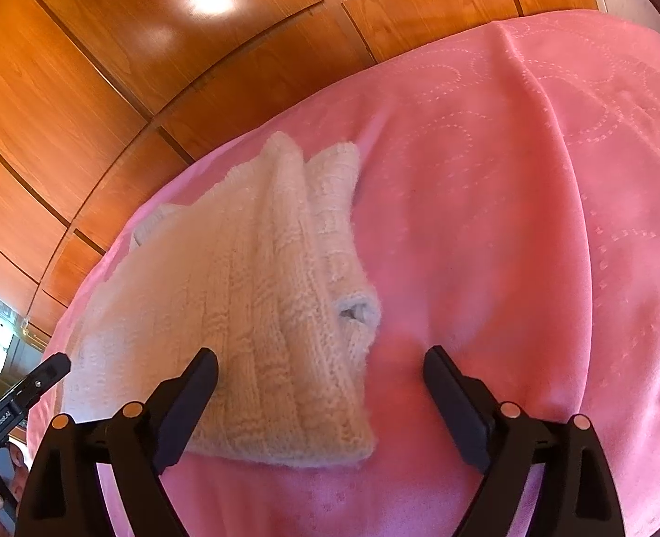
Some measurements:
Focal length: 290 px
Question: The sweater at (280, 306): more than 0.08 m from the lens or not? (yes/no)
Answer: Yes

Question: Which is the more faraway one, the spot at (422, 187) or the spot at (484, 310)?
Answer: spot at (422, 187)

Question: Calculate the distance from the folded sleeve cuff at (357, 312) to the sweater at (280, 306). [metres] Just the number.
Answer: 0.033

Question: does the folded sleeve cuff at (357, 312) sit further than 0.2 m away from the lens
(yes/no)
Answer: No

